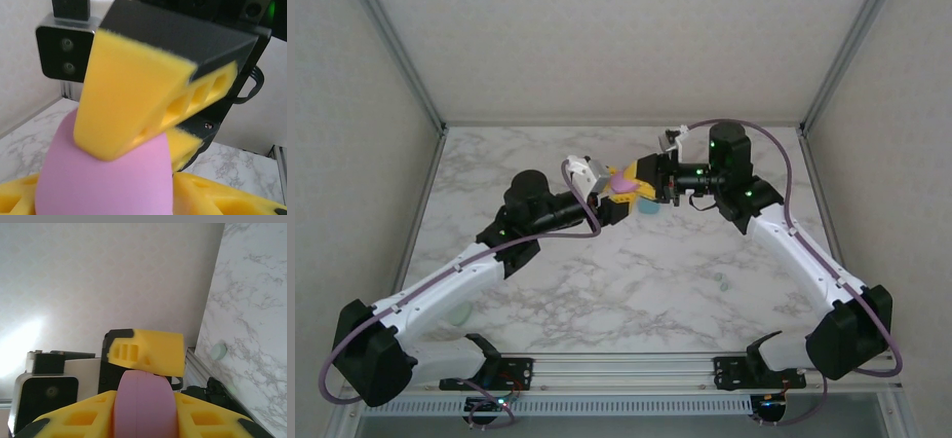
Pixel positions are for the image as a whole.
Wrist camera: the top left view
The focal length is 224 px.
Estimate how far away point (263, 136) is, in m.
0.646
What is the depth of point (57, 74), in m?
0.160
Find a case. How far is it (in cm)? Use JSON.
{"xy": [103, 195], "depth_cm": 6.2}
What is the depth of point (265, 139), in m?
0.647
